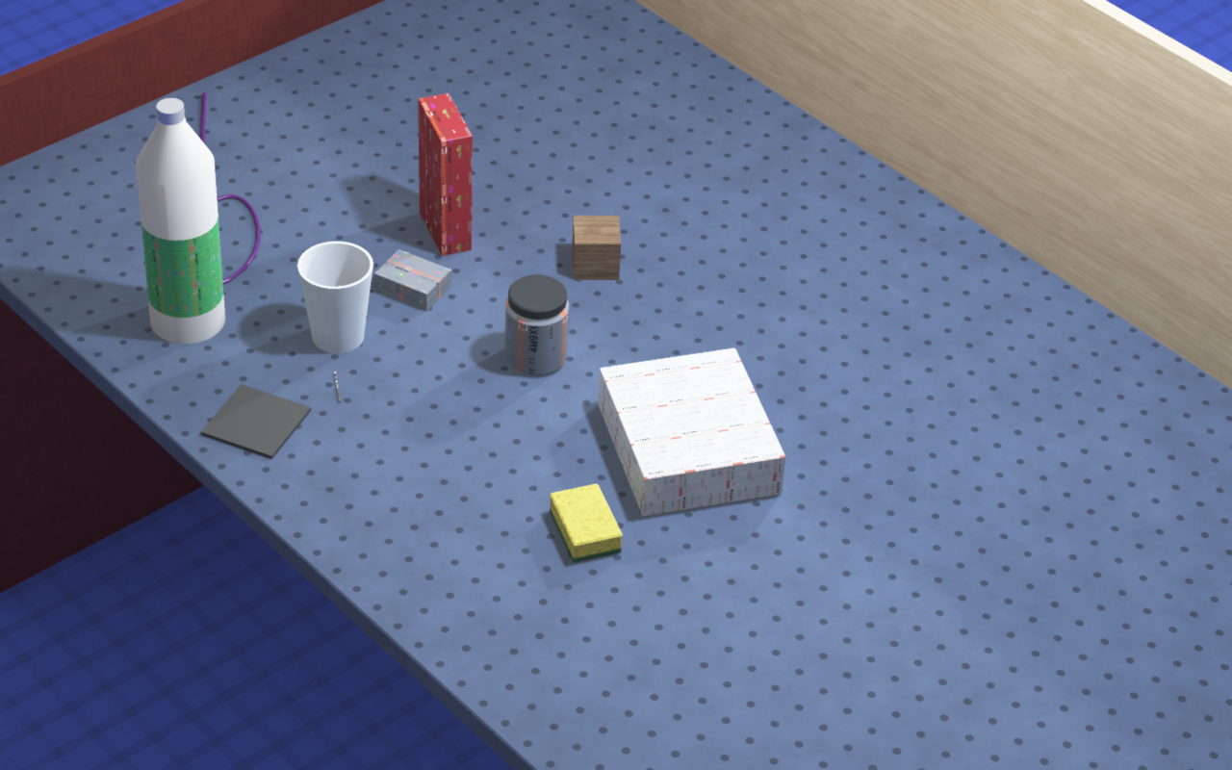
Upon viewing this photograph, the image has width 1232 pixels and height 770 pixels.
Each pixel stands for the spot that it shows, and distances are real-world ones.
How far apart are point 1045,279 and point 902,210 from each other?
8.37 inches

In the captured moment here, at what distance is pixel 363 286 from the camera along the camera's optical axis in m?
3.12

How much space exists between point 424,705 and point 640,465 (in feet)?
2.88

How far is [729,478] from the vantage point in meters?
2.99

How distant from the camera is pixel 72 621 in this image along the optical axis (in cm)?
381.6

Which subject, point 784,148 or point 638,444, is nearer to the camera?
point 638,444

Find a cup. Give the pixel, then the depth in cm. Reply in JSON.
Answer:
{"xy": [336, 294], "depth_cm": 310.8}

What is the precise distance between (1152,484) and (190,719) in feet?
4.54

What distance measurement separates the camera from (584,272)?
3298mm

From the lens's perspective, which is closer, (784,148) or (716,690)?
(716,690)

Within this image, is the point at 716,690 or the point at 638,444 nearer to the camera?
the point at 716,690

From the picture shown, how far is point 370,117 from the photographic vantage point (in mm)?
3539

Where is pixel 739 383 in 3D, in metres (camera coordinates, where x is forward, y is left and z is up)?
(3.084, -0.141, 0.002)

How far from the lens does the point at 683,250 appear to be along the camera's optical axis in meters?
3.36

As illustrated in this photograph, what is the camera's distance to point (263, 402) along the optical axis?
10.187 ft

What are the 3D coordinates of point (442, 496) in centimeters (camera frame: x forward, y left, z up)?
(300.8, 19.3, -12.4)

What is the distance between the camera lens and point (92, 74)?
3453 millimetres

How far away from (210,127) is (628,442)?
83.8 centimetres

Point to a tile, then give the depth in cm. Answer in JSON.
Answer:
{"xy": [256, 421], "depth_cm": 308.1}
